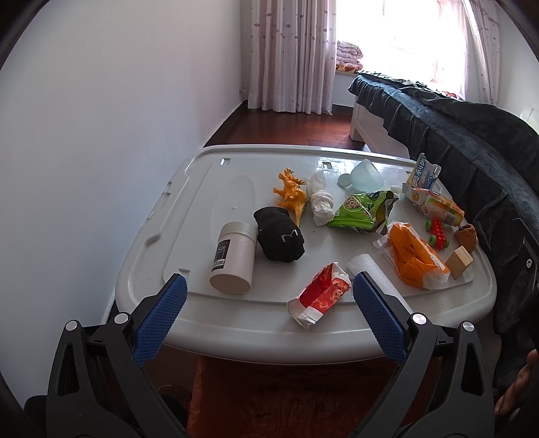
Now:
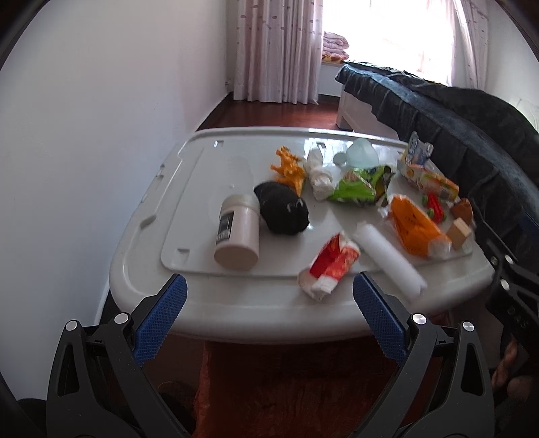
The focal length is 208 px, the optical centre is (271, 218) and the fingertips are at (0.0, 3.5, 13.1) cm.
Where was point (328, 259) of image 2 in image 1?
[319, 288]
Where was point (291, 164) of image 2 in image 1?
[293, 188]
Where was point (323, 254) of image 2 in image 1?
[314, 284]
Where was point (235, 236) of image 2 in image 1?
[229, 265]
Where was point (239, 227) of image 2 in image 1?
[234, 256]
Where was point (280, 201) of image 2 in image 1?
[276, 230]
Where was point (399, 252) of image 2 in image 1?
[392, 283]
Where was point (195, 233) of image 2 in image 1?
[196, 254]
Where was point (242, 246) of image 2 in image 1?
[235, 275]
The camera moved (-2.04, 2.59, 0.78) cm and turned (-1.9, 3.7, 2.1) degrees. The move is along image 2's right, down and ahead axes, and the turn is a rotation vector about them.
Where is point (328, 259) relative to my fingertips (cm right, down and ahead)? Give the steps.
Same point in image 1: (319, 288)
Lens distortion: small
With the camera's turn undone = (319, 288) rotated by (1.9, -3.7, -2.1) degrees = (307, 278)
Shift in x = 307 - 328 = -21 px
Pixels from centre = 307 - 271 = 36 px
Depth = (focal length * move right - pixels from centre * move ahead) / shift = (208 * (-2.04) - 36 * 0.78) / (-21) = (-424.32 - 28.08) / (-21) = -452.4 / (-21) = 21.5 cm
Right of the camera ~ 6.2 cm
Down from the camera ~ 4.3 cm
From the fingertips = (right, down, depth) - fingertips = (6.2, 4.3, 21.5) - (0.0, 3.5, 13.1) = (6.2, 0.8, 8.4) cm
Is that point where the fingertips would close? no
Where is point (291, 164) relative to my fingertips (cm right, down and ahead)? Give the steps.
Same point in image 1: (293, 188)
Lens distortion: small
With the camera's turn undone = (293, 188) rotated by (1.9, -3.7, -2.1) degrees = (278, 181)
Shift in y = 181 - 164 = 17 px
Pixels from centre = 181 - 218 = -37 px
Depth = (focal length * move down - pixels from centre * move ahead) / shift = (208 * 2.59 - (-37) * 0.78) / 17 = (538.72 - (-28.86)) / 17 = 567.58 / 17 = 33.4 cm
Right of the camera ~ 3.4 cm
Down from the camera ~ -9.0 cm
From the fingertips = (right, down, depth) - fingertips = (3.4, -9.0, 33.4) - (0.0, 3.5, 13.1) = (3.4, -12.5, 20.3) cm
Is that point where the fingertips would close? no
